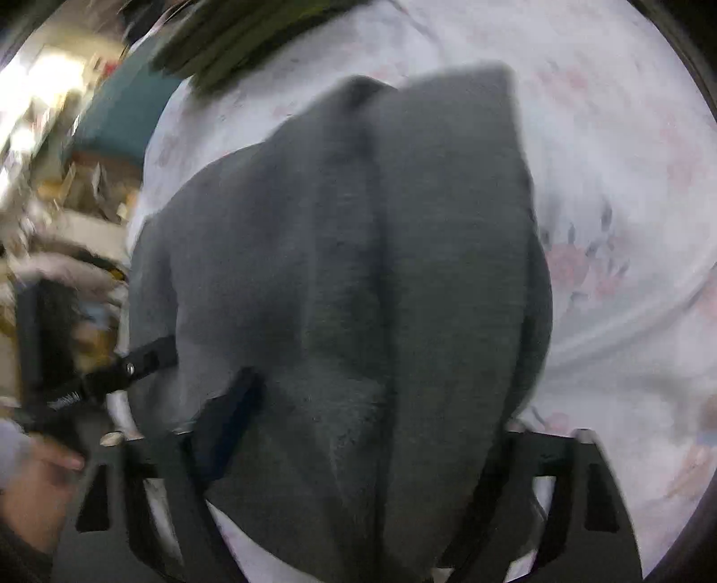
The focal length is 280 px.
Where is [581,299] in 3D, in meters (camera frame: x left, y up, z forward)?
(-0.099, 0.000, 0.085)

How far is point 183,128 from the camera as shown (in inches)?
13.67

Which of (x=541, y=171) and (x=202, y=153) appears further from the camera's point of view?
(x=202, y=153)

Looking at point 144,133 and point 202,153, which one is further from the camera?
point 144,133

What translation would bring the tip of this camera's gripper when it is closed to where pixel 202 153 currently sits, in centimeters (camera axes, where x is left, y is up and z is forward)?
(18.8, 22.3, 15.6)

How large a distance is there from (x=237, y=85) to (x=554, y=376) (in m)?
0.47

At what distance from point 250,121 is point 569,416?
357 mm

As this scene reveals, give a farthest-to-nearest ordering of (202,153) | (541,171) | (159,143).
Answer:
(159,143) → (202,153) → (541,171)

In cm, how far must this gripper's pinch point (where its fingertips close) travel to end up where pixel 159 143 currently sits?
53.9

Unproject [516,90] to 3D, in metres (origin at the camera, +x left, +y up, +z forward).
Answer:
(-0.101, 0.125, 0.106)

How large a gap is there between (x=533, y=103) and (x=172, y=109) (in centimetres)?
59.9

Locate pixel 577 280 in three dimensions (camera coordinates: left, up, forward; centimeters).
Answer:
(-9.8, 0.7, 8.7)

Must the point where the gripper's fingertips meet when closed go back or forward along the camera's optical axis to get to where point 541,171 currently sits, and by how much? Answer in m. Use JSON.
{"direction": "back", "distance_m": 0.029}

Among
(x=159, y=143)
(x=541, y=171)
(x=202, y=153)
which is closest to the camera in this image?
(x=541, y=171)

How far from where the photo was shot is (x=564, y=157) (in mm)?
92

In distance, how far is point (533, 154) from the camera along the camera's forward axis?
4.04 inches

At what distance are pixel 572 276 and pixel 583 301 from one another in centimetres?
1.2

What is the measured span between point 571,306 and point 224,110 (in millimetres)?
421

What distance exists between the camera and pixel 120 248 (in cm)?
182.0

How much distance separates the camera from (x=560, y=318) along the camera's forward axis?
9.0 cm

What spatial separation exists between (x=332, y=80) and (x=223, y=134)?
0.16 metres

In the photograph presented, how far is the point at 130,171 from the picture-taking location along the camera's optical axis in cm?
38.4

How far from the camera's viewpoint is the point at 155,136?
37.8 cm

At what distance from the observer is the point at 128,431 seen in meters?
0.26

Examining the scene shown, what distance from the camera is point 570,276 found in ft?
0.29
